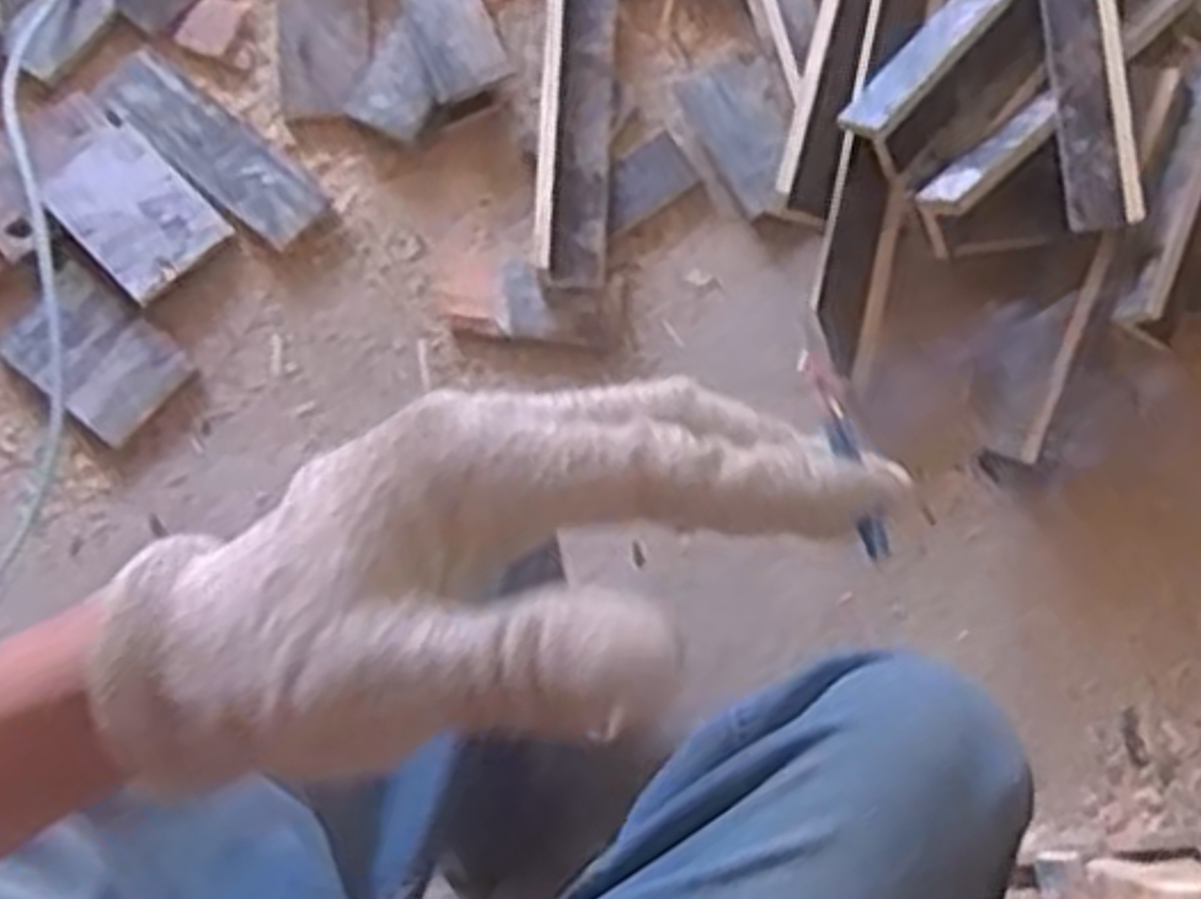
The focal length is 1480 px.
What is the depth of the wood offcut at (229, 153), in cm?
138.6
